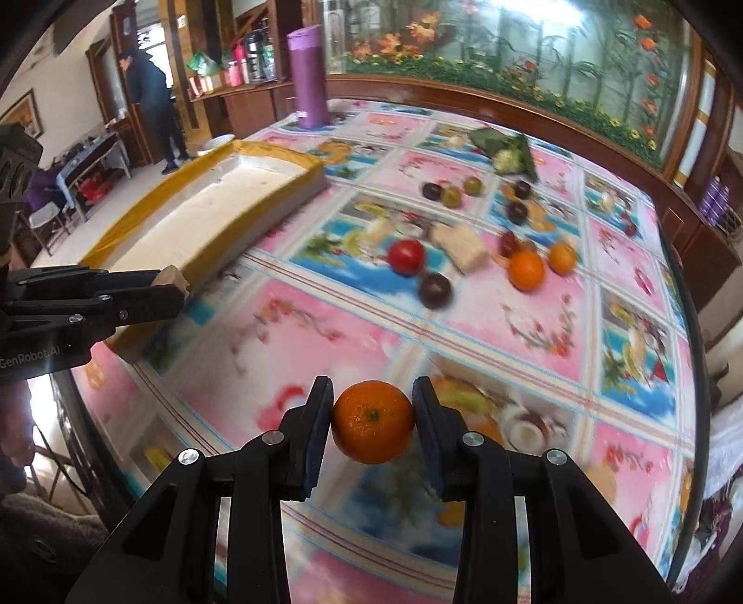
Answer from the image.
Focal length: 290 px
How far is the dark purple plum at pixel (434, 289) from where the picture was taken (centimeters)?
20.2
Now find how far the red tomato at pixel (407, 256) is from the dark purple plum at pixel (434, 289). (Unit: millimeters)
35
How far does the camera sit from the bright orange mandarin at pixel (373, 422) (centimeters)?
9.9
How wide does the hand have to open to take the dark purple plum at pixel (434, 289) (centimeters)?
2.6
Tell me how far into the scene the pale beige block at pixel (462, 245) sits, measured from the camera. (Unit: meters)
0.219
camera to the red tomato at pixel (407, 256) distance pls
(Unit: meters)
0.216
